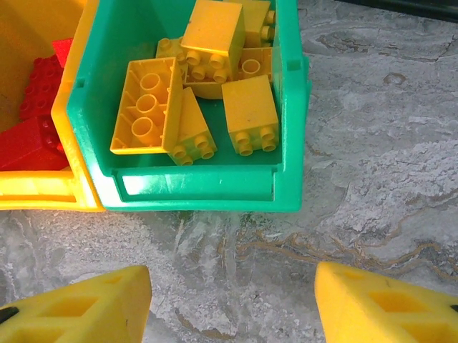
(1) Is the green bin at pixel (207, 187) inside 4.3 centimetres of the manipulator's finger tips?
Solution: nope
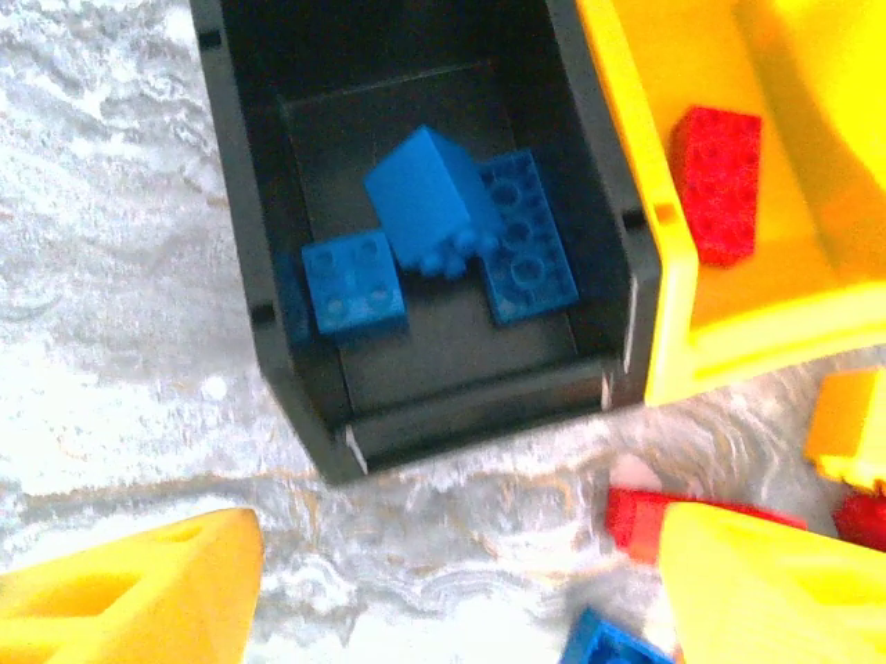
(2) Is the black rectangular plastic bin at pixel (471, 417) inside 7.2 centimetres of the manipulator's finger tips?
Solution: nope
